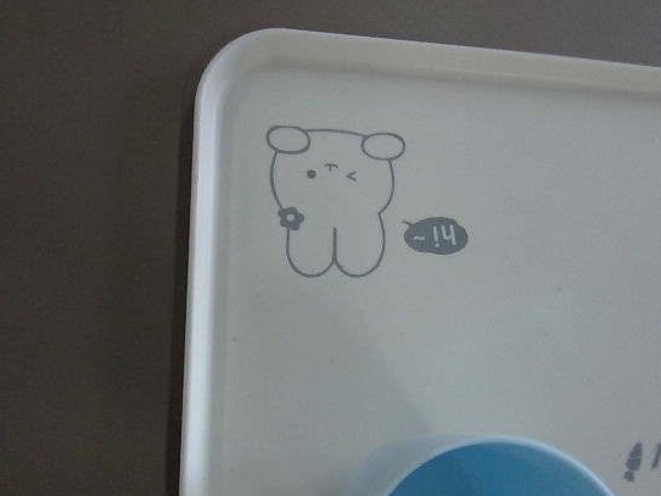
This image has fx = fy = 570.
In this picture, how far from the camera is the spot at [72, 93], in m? 0.226 metres
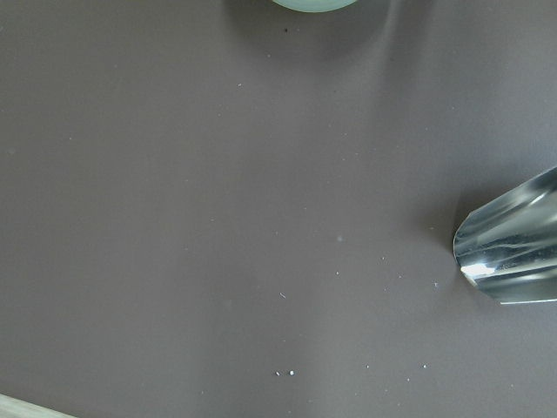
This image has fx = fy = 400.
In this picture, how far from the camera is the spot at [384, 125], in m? 0.320 metres
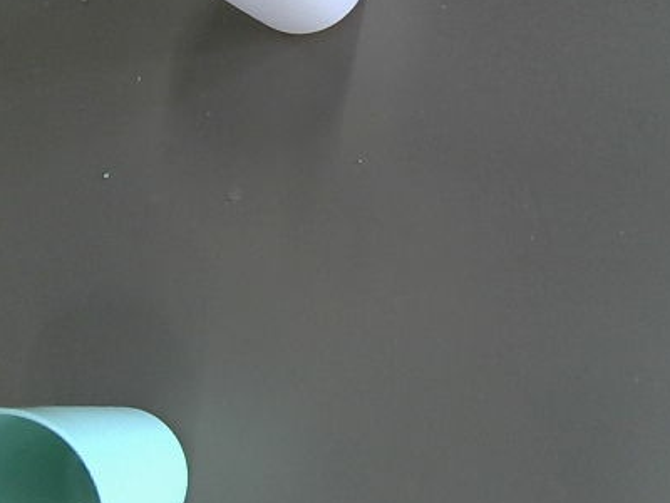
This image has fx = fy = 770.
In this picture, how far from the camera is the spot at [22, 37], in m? 0.363 metres
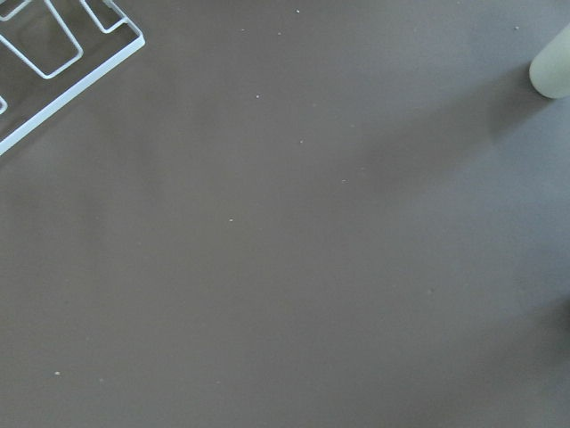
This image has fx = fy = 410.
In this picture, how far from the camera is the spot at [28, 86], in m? 0.405 metres
